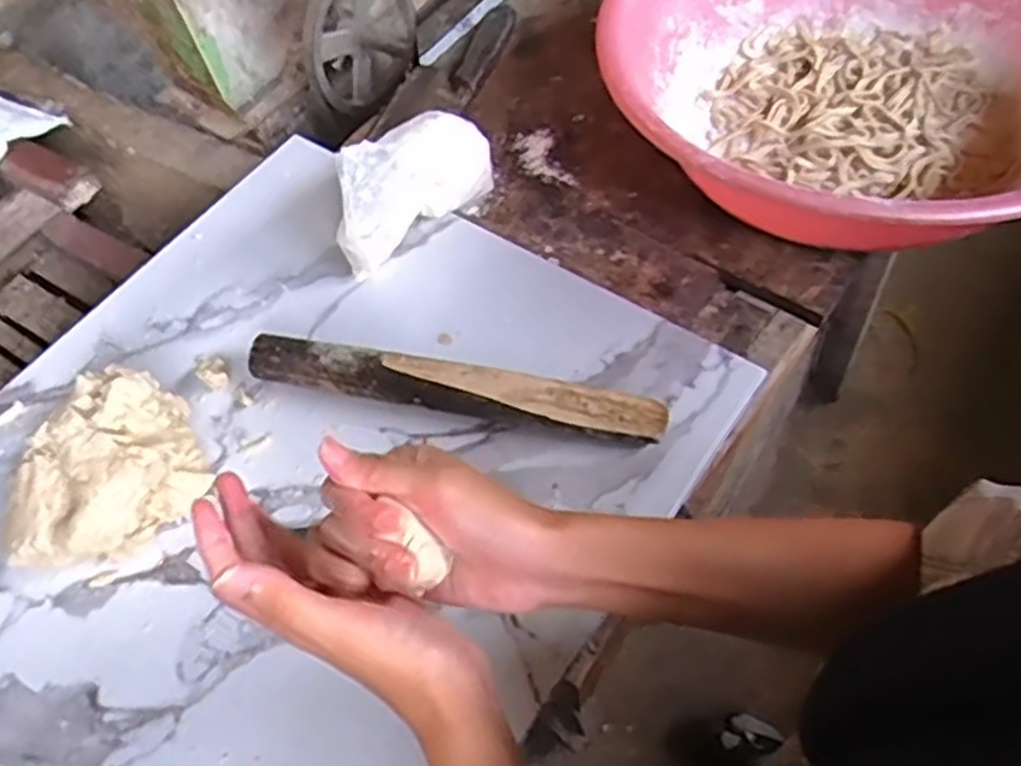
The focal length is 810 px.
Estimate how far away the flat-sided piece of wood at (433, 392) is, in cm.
58.2
